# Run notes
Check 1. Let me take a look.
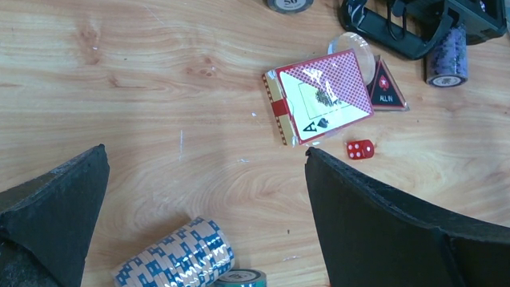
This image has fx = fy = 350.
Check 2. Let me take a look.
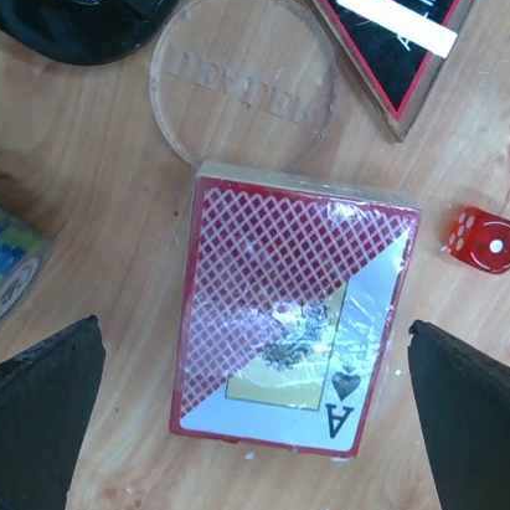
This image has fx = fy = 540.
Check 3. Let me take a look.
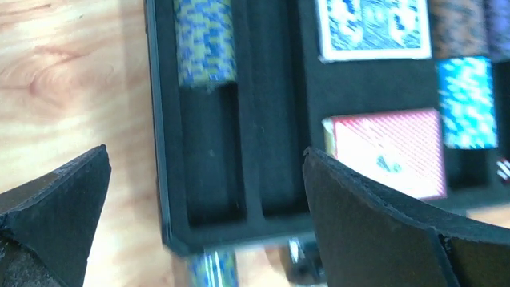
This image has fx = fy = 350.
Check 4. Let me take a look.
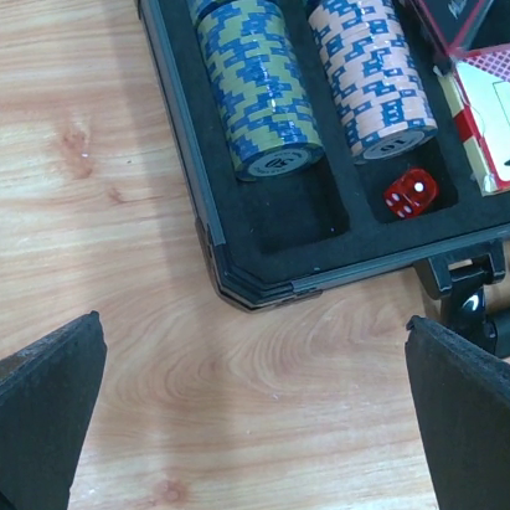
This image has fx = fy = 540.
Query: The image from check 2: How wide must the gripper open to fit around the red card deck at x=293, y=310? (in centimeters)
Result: 6.3 centimeters
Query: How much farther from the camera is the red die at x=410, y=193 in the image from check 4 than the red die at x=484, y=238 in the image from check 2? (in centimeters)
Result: 7.1 centimeters
